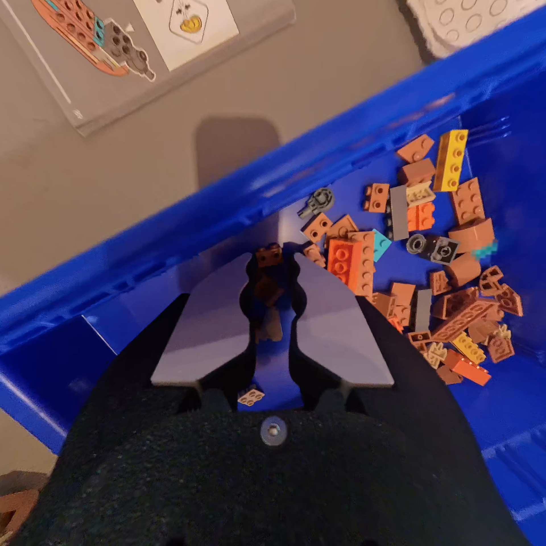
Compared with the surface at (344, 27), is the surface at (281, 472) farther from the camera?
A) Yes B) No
B) No
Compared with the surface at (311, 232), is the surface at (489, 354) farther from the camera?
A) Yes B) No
A) Yes
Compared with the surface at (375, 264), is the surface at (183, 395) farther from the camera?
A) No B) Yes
A) No
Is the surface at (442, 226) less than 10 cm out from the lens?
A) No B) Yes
A) No
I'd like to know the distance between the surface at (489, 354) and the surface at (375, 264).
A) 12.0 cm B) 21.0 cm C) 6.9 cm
A) 12.0 cm
